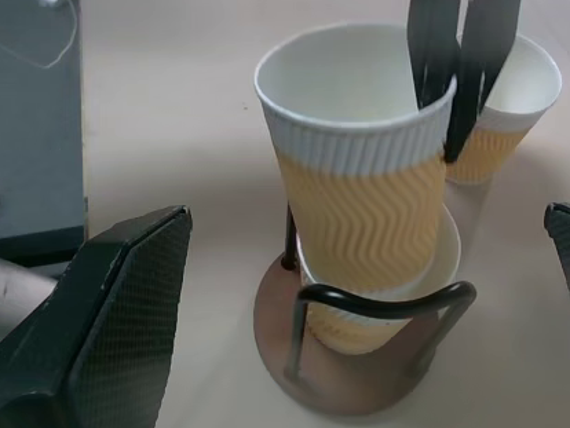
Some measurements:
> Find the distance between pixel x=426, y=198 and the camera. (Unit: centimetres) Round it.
18 cm.
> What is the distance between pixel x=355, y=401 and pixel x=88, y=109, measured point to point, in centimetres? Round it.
26 cm.
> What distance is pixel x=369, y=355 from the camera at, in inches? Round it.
12 in.
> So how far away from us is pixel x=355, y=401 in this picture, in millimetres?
285 mm.
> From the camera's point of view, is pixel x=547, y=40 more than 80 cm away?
No.
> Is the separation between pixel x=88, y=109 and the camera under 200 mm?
No.
